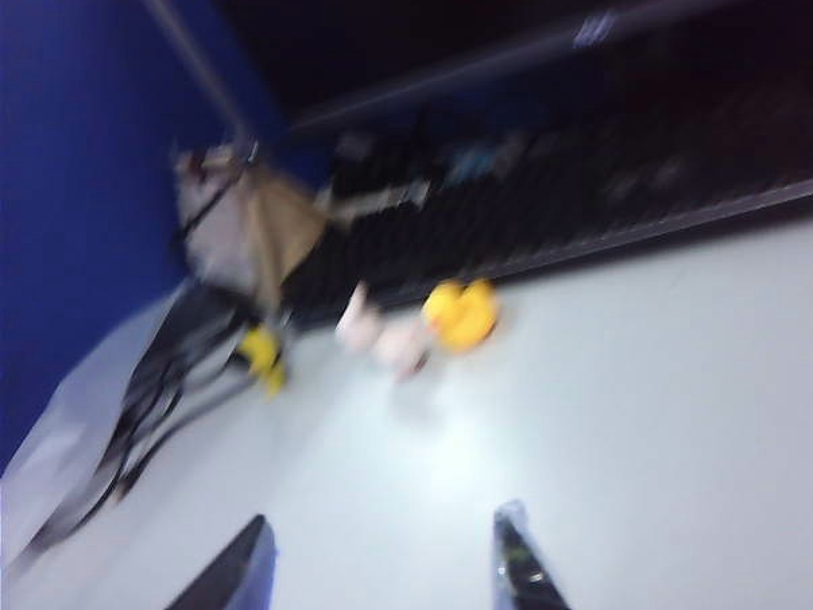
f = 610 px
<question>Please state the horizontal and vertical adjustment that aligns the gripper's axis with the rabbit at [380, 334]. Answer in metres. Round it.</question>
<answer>Left 0.04 m, down 0.17 m</answer>
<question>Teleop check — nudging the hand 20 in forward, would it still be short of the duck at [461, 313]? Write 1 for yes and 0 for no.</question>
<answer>0</answer>
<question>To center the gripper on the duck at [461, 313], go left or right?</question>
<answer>Right</answer>
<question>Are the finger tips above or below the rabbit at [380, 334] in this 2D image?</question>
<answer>Below</answer>
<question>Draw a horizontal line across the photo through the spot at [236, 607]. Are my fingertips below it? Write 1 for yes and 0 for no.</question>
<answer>0</answer>
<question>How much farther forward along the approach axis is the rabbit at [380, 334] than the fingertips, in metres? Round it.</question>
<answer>About 0.28 m</answer>
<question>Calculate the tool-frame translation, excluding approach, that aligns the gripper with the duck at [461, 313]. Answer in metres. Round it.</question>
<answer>Right 0.02 m, down 0.15 m</answer>
